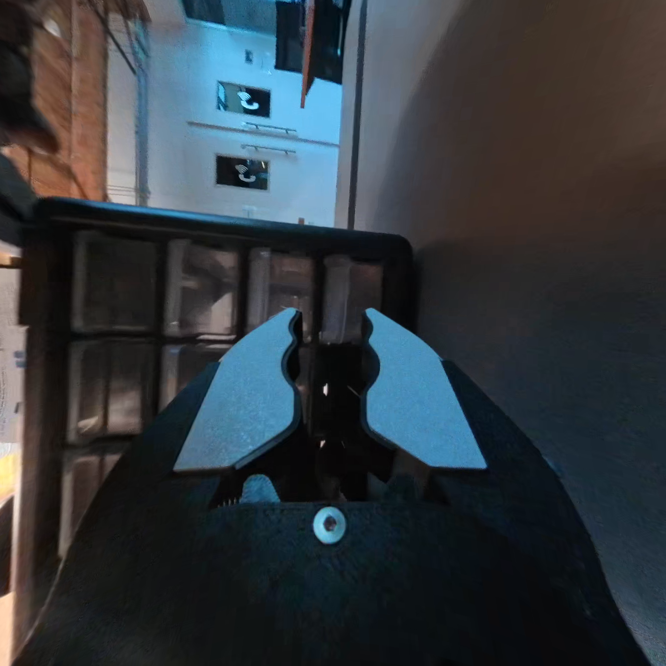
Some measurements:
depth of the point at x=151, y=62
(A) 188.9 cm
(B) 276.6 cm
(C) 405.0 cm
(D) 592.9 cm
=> C
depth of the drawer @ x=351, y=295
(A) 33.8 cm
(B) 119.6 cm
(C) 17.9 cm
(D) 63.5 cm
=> C
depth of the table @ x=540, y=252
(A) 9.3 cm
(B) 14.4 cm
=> A
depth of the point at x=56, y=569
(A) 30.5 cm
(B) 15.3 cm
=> B
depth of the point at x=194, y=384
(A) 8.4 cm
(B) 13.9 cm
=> A
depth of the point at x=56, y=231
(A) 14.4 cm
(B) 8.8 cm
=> A
